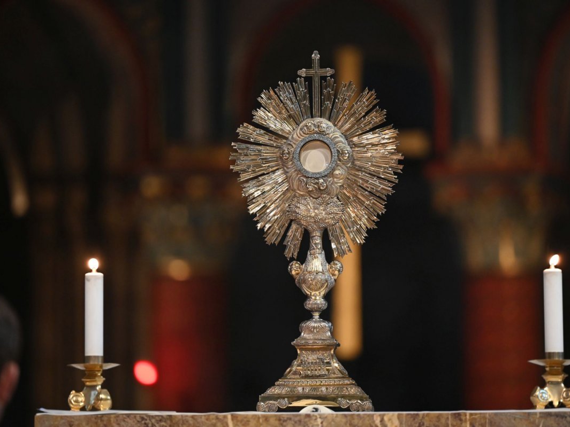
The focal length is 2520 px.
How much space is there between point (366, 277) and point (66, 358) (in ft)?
10.2

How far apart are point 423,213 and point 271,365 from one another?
185 cm

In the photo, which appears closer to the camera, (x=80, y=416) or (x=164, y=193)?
(x=80, y=416)

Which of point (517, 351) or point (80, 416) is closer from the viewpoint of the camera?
point (80, 416)

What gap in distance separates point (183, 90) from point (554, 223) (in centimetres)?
231

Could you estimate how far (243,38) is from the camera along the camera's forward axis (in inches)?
596

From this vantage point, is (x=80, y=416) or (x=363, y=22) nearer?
(x=80, y=416)

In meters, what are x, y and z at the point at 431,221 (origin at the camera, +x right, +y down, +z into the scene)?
(1.06, 0.06, 18.26)

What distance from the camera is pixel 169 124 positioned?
14.7 meters

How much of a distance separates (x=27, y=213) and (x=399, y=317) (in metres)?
2.94

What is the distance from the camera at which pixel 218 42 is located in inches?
591

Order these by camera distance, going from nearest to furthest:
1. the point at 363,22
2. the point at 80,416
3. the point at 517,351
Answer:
the point at 80,416
the point at 517,351
the point at 363,22

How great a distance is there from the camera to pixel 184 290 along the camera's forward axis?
14.5 metres

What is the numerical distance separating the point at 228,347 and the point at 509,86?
232 cm

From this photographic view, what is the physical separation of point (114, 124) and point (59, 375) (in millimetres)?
1630

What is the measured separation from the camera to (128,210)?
15678 mm

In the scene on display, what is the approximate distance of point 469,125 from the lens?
14.5 metres

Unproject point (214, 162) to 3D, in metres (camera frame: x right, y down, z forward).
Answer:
(-0.41, -0.29, 14.48)

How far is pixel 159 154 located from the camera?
1463cm

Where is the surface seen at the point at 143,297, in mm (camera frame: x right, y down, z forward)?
(-880, 527, 15685)

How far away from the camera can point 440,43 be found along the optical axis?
1489 centimetres

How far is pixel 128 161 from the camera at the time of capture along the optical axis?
15.3 metres

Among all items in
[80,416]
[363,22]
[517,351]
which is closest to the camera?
[80,416]
